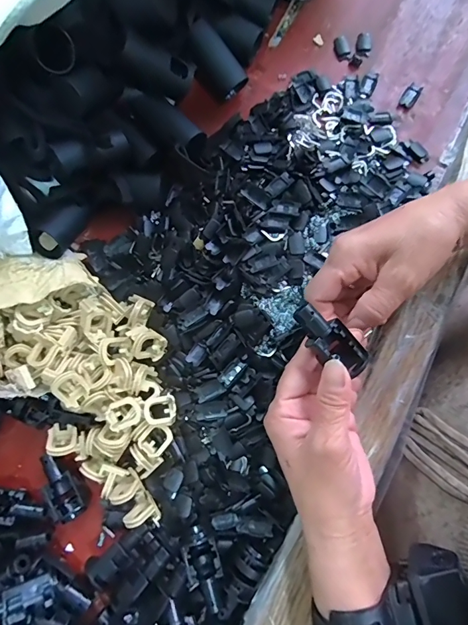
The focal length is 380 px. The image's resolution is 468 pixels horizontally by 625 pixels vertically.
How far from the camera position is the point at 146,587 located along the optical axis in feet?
0.90

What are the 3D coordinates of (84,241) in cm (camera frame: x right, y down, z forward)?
(-13.8, -6.5, 35.4)

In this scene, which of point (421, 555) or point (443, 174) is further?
point (443, 174)

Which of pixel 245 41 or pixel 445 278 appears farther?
pixel 245 41

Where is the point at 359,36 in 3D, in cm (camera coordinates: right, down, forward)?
(12.2, -26.9, 37.2)

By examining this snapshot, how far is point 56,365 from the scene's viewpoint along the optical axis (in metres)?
0.29

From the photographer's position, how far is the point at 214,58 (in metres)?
0.34

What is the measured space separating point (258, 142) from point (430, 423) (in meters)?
0.27

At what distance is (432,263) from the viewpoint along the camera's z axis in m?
0.24

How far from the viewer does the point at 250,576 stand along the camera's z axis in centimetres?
27.1

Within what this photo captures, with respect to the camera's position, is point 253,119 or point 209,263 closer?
point 209,263

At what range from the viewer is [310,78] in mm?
364

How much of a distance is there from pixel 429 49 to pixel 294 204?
21.5 centimetres

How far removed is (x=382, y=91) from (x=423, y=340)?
9.32 inches

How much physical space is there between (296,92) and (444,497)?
36.0 cm

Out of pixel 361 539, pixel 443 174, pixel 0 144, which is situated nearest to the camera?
pixel 361 539

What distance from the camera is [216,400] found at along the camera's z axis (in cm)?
30.3

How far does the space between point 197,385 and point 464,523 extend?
20.9cm

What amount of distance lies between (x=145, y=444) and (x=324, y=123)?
325 mm

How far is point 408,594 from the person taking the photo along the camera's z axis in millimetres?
231

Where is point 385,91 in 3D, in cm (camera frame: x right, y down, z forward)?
(14.2, -20.7, 35.9)

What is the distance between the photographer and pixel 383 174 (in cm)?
33.8

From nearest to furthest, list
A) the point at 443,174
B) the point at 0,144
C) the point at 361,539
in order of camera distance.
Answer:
the point at 361,539 → the point at 0,144 → the point at 443,174
